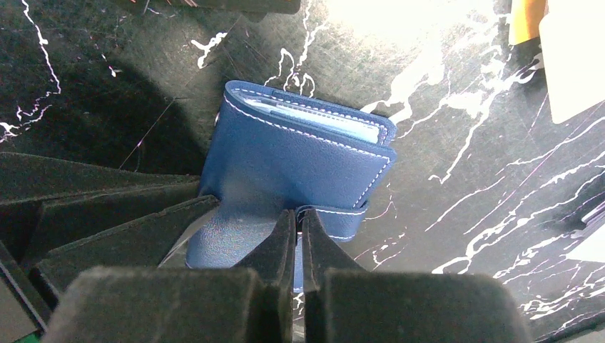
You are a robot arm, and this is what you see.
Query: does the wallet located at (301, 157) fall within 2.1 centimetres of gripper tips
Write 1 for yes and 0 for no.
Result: 0
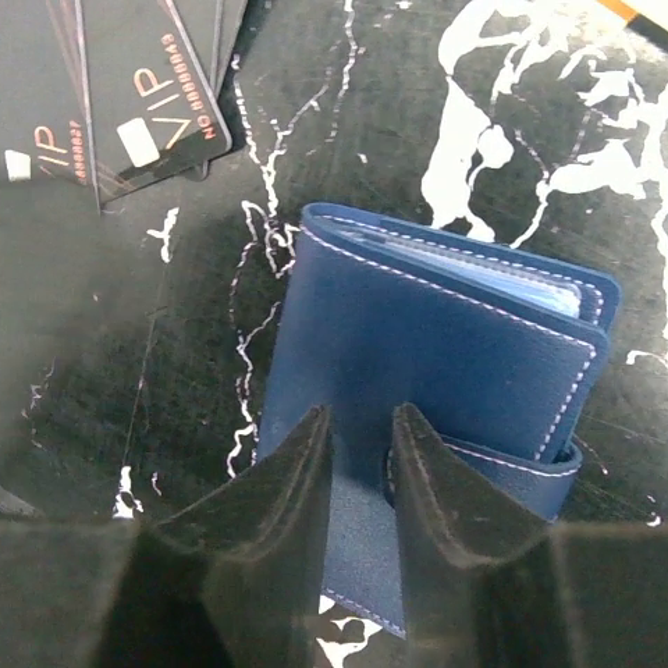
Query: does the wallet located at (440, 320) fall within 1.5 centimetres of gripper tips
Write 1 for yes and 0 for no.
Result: 0
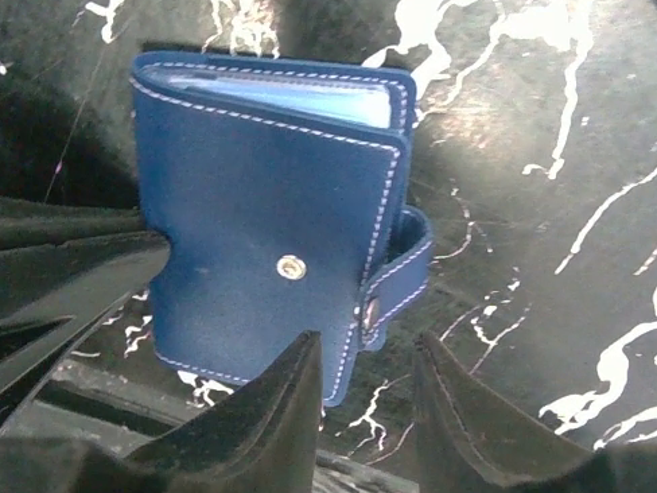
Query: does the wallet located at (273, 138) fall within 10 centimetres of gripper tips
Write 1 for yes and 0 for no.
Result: 1
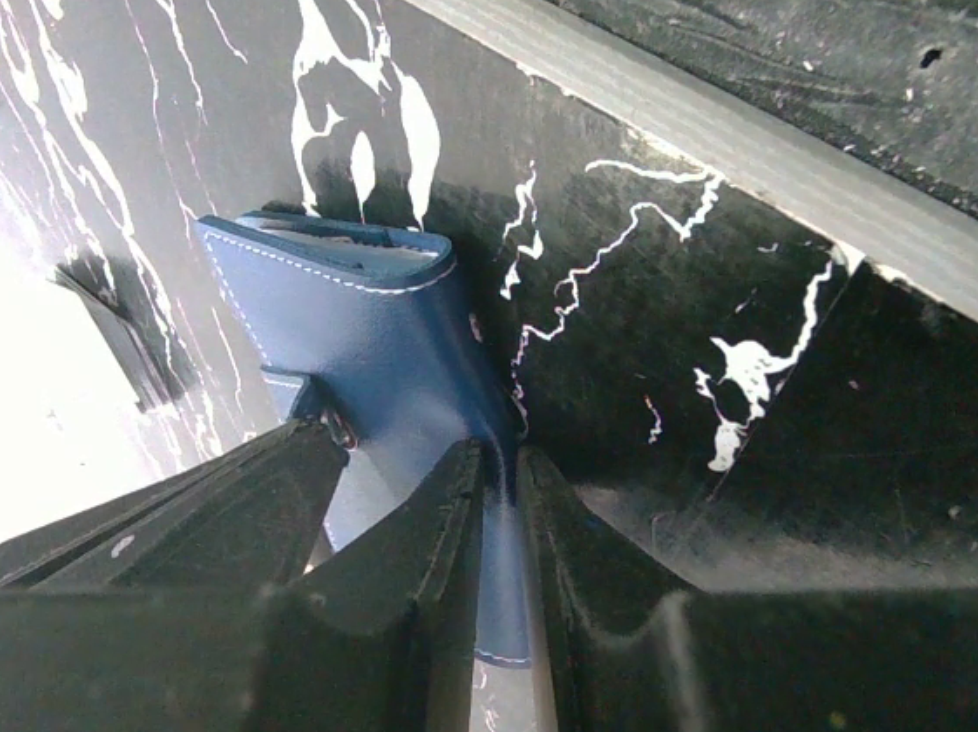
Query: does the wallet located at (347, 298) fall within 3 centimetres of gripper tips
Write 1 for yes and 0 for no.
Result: 0
